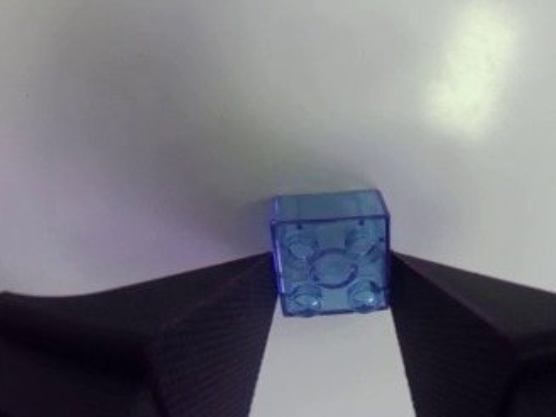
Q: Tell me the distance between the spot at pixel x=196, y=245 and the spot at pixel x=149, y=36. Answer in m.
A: They're about 0.067 meters apart.
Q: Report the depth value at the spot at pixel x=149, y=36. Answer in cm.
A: Around 10.1 centimeters.
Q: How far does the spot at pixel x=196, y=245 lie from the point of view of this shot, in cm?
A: 12.5 centimeters.
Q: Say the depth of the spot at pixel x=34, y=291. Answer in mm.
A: It's about 145 millimeters away.
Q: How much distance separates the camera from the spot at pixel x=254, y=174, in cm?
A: 11.3 centimeters from the camera.
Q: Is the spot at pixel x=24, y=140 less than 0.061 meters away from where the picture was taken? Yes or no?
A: No
